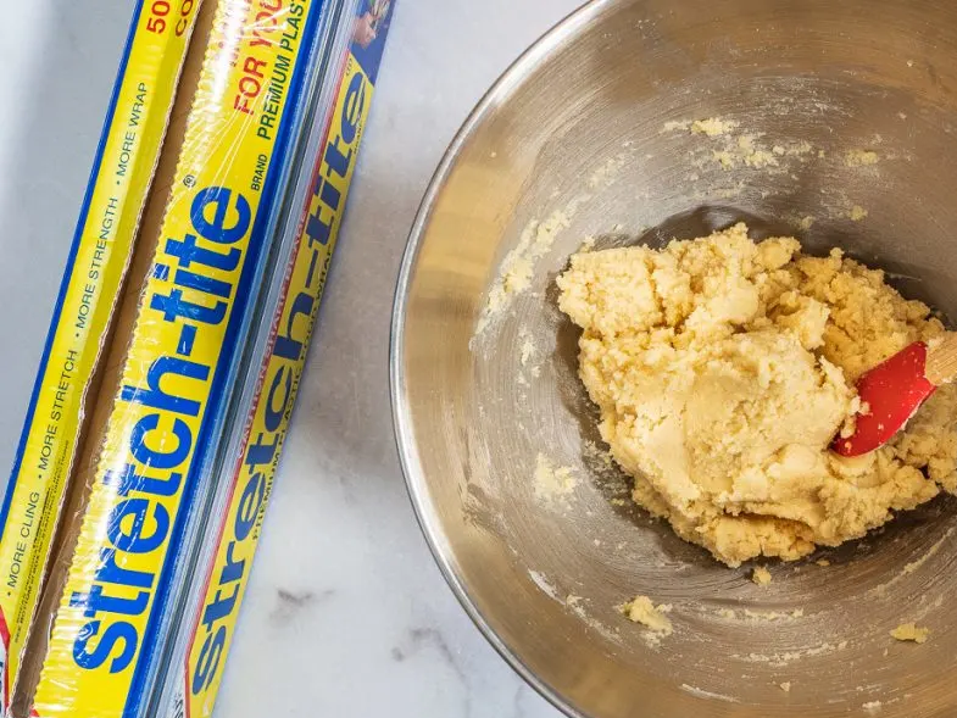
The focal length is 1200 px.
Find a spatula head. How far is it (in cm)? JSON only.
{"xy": [888, 400], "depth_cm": 37.1}
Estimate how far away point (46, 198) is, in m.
0.448
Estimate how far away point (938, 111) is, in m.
0.371
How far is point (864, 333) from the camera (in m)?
0.400
